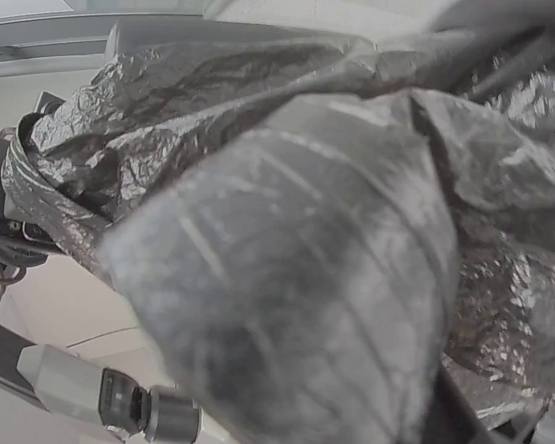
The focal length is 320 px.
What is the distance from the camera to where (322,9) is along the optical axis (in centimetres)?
68.3

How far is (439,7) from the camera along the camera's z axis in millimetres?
366

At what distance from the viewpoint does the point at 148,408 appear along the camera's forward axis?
1.311 feet

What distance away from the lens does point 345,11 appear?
0.59 metres

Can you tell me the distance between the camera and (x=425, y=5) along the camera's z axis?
15.35 inches

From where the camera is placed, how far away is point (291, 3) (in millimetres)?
834

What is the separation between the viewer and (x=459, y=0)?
33.0 centimetres

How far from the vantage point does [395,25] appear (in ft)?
1.53
